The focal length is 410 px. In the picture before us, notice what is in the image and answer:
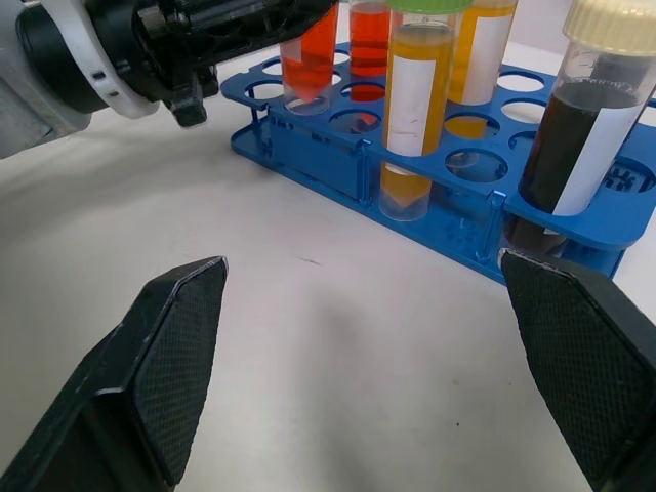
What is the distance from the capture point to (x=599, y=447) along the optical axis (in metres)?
0.066

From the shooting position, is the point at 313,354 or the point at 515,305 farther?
the point at 313,354

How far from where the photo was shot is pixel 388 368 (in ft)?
0.522

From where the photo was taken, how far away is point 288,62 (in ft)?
0.734

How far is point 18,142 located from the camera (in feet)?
0.608

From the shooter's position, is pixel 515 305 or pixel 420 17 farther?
pixel 420 17

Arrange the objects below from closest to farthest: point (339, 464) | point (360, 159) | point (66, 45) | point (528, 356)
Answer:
point (528, 356) → point (339, 464) → point (66, 45) → point (360, 159)

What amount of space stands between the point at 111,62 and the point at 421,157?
0.139 metres

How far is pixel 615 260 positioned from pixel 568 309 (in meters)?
0.131

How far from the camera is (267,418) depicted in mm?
146

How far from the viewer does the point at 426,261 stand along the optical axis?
7.93 inches

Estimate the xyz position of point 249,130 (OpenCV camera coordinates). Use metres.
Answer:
(-0.052, -0.082, 0.293)

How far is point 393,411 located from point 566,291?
0.091 meters

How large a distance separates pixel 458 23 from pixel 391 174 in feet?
0.236

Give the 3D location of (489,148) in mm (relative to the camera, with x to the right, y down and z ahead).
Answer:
(80, -46, 193)

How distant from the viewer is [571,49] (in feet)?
0.429

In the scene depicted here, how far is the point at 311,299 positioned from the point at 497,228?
0.294ft

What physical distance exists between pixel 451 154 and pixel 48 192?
0.789ft

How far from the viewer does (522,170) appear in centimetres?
18.1

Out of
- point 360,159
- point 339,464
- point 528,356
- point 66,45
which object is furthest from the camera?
point 360,159

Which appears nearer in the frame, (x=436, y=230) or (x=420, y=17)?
(x=420, y=17)

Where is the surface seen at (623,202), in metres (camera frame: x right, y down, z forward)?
(0.123, -0.017, 0.163)

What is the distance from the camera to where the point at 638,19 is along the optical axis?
0.113 metres
